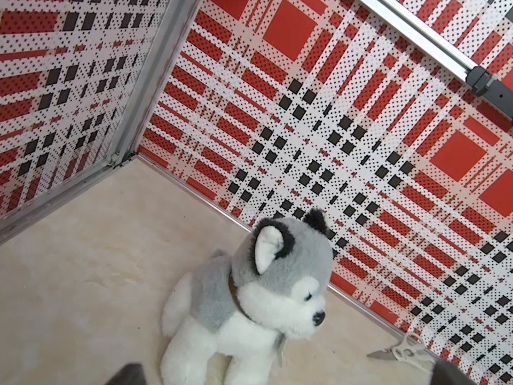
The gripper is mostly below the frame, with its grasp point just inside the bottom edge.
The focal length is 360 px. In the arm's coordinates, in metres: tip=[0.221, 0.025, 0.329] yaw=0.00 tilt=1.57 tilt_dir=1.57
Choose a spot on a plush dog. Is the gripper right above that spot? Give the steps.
Plush dog: at (246, 301)
Spot straight below the gripper: below the picture
Error right in the picture ≈ 0.067 m
Error up in the picture ≈ 0.213 m
Picture right, in the arm's axes = (cos(yaw), sin(yaw)) = (cos(0.00), sin(0.00)) = (1.000, 0.000)
Picture up, in the arm's axes = (-sin(yaw), cos(yaw)) = (0.000, 1.000)
Move = error right · picture right + error up · picture up = 0.067 · (1.000, 0.000) + 0.213 · (0.000, 1.000) = (0.067, 0.213) m
Target = tip + move = (0.221, 0.025) + (0.067, 0.213) = (0.288, 0.238) m
Distance to move = √(0.067² + 0.213²) = 0.223 m
Lined up (within 0.02 m)? 0.223 ≥ 0.02, so no
